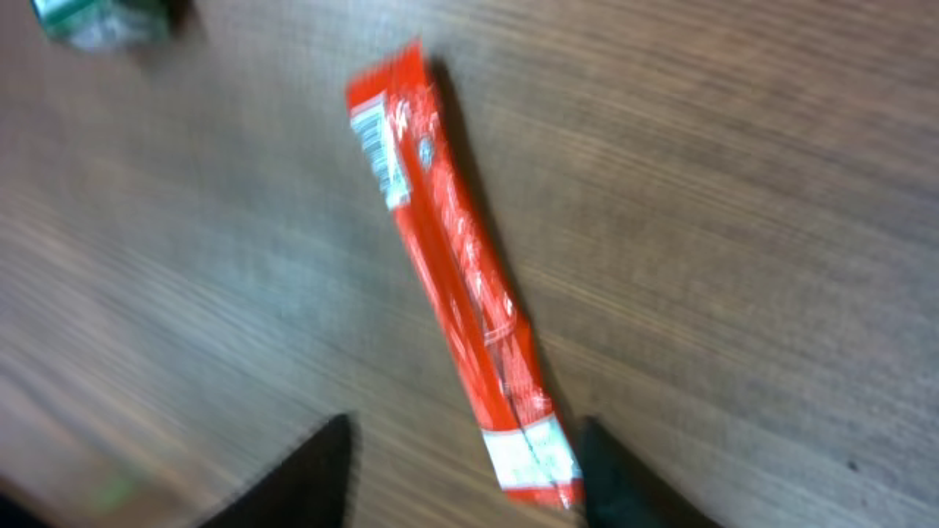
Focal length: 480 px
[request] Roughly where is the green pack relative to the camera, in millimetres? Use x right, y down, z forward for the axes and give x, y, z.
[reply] (-124, -80, 158)
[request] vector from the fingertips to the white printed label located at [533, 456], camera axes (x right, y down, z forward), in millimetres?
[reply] (23, 31, 65)
